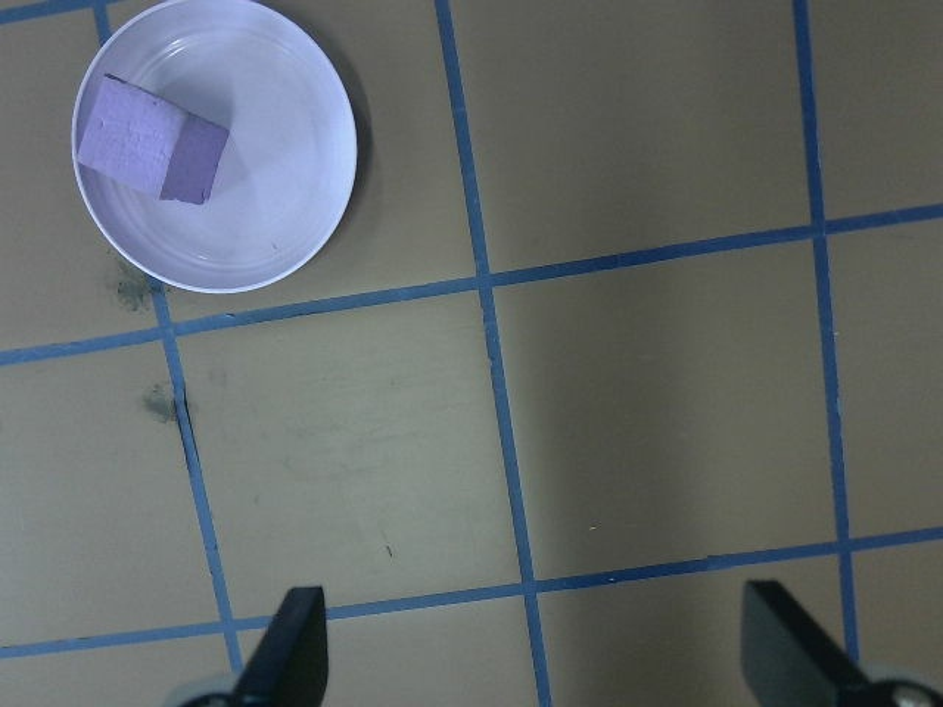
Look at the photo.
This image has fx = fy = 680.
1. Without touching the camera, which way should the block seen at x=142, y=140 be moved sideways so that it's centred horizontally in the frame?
right
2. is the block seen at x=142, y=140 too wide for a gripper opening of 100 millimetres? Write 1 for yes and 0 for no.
0
